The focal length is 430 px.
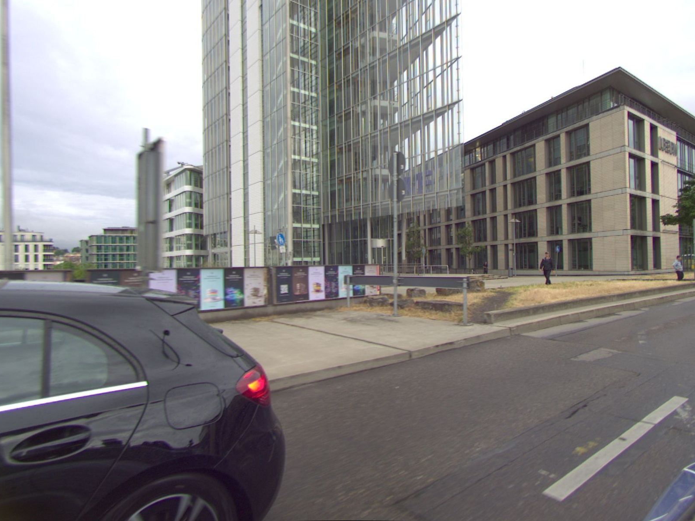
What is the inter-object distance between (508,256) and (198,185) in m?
55.0

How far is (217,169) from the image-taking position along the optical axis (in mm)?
63487

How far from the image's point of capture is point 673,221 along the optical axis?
37.7 meters

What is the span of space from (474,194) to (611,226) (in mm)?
23785

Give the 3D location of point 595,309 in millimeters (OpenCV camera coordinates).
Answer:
(6350, 1205, 11012)

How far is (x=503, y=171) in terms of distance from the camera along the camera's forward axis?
2162 inches

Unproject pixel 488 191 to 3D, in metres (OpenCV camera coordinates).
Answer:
(19.08, -9.01, 58.04)

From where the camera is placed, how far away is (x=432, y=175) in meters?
42.1

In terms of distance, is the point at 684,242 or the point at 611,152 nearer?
the point at 611,152

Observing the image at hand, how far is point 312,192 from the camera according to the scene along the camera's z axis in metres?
48.9

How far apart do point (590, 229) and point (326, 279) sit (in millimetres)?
39911

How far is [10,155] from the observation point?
24.0ft

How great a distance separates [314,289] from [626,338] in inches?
270

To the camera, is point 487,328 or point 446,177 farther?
point 446,177

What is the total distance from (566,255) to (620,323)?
129 feet

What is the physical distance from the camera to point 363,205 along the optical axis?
4755cm

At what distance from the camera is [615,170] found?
39456 millimetres

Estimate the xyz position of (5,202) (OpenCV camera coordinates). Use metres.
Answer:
(-5.71, -0.93, 7.24)

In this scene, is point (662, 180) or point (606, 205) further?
point (662, 180)

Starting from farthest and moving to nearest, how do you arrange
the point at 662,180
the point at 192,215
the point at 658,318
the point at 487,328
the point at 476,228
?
the point at 192,215, the point at 476,228, the point at 662,180, the point at 658,318, the point at 487,328

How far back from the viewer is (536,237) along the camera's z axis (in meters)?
49.5

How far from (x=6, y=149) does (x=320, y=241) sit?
1661 inches

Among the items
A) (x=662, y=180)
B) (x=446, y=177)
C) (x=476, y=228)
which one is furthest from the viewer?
(x=476, y=228)
